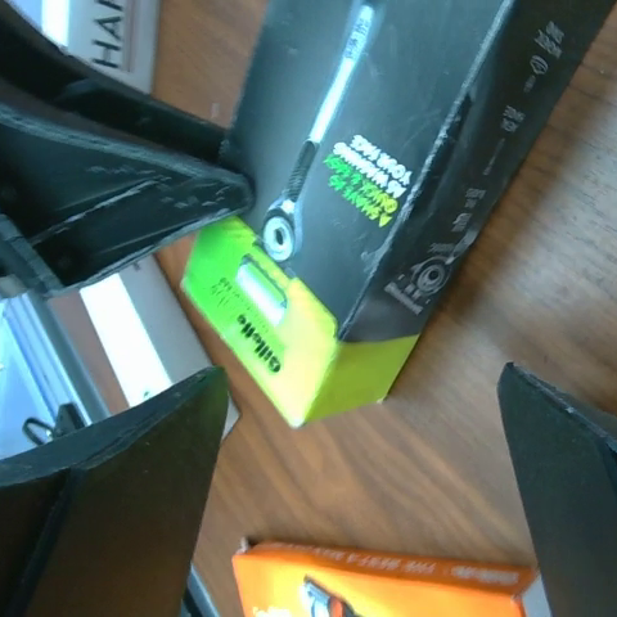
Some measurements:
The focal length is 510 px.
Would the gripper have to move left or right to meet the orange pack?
left

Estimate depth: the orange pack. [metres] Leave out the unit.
0.259

